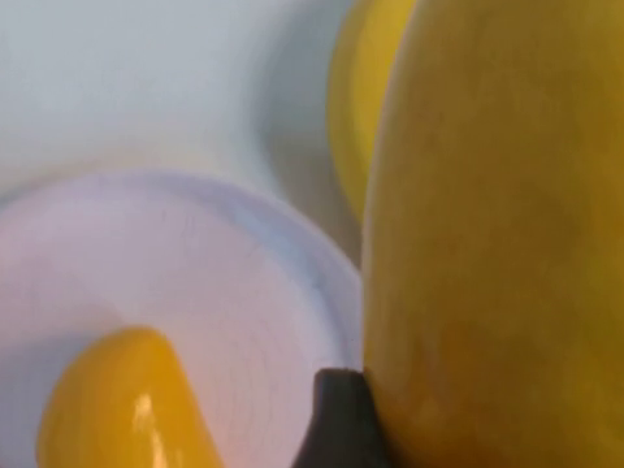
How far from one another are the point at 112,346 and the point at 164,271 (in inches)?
1.53

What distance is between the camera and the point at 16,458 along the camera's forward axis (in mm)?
299

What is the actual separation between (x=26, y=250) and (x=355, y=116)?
0.133m

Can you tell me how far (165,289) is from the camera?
0.984 ft

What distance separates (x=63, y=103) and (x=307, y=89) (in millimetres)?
95

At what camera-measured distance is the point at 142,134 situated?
0.306 meters

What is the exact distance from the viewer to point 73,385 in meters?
0.265

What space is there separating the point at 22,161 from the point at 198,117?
0.071 metres

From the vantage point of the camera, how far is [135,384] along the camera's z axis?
261mm

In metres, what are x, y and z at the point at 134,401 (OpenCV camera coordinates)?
(-0.059, 0.056, 0.257)

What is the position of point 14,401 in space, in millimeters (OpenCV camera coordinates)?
(-115, 65, 298)

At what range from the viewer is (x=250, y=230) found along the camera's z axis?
11.75 inches

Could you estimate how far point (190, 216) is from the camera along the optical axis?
29.9 centimetres

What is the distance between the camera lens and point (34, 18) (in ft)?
1.006

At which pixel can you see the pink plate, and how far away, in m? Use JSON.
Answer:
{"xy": [116, 245], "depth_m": 0.299}

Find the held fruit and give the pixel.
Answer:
(532,269)
